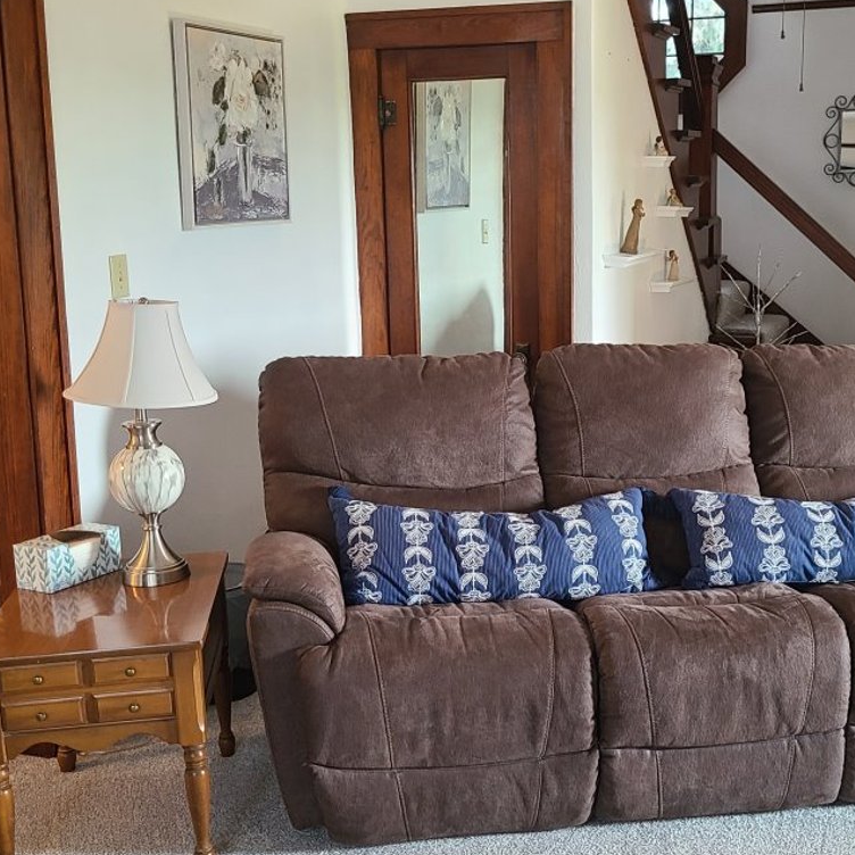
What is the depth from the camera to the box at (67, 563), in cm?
326.1
